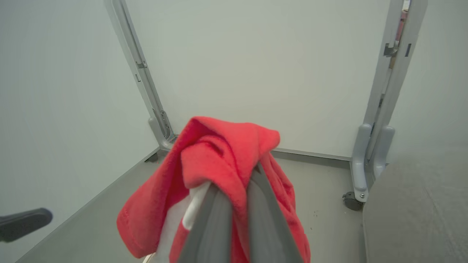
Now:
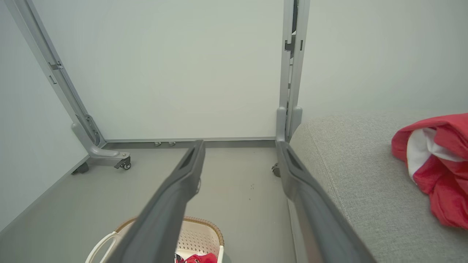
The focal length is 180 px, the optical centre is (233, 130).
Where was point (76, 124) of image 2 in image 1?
[153, 118]
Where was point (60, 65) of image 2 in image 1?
[144, 64]
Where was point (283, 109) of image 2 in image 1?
[367, 126]
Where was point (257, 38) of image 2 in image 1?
[346, 40]
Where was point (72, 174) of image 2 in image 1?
[145, 161]
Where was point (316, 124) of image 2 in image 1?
[429, 164]
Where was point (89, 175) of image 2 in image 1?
[157, 164]
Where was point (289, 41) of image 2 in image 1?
[390, 45]
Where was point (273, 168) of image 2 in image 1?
[345, 197]
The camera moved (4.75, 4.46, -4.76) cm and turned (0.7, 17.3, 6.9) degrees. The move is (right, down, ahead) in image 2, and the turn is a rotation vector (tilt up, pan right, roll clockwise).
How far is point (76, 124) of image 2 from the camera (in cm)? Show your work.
Match in image 1: (153, 118)
Lens distortion: small
Without the rotation = (153, 118) rotated by (-0.7, -17.3, -6.9) degrees = (74, 133)
Disparity in y = 133 - 124 = 9 px, too small to triangulate
Estimated depth ≈ 79.9 cm
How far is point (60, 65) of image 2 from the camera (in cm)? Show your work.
Match in image 1: (144, 64)
Lens distortion: too large to triangulate
Estimated depth ≈ 76.7 cm
